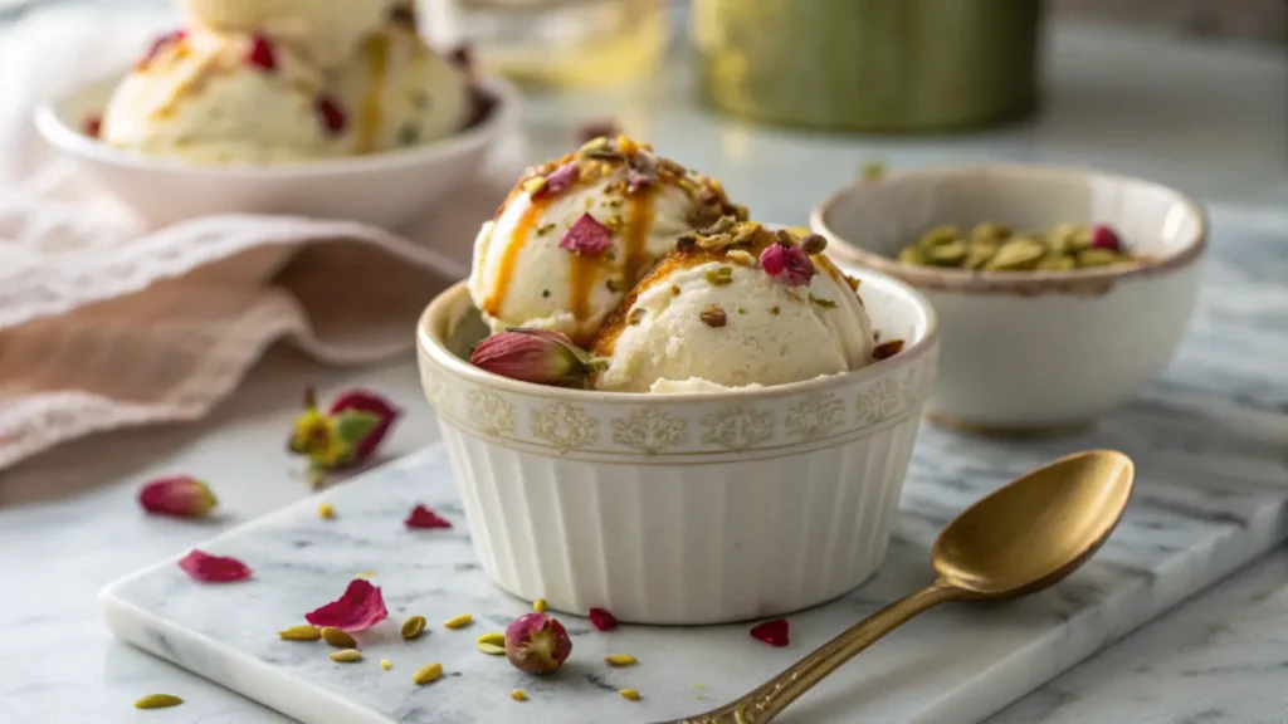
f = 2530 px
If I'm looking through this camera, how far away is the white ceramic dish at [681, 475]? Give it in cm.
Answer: Roughly 44.1 cm from the viewpoint.
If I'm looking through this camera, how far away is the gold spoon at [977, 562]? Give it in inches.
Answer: It's about 18.2 in away.
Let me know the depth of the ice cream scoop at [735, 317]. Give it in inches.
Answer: Looks like 17.8 in.
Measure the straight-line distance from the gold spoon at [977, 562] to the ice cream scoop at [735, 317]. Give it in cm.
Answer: The distance is about 6.4 cm.
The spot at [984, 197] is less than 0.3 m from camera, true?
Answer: no
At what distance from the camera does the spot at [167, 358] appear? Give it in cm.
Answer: Depth: 59.5 cm.
